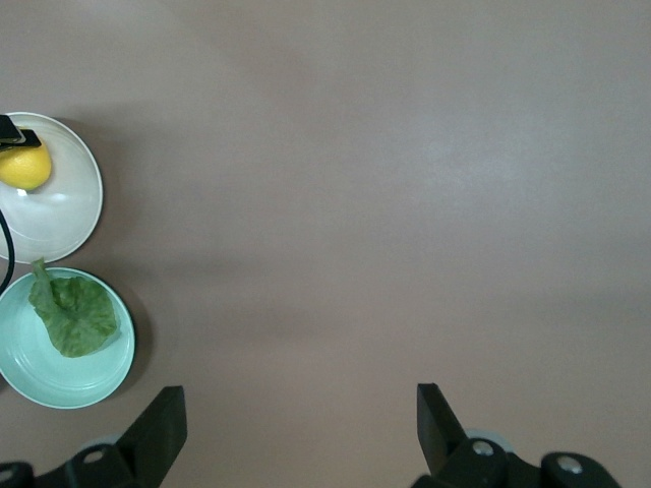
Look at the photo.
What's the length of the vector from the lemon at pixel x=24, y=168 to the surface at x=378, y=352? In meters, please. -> Best guess: 0.521 m.
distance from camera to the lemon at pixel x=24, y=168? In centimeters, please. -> It's about 49.2 cm away.
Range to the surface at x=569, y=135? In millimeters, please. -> Approximately 520 mm.
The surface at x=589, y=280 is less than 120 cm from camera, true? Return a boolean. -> True
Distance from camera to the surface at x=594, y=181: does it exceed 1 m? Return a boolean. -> False
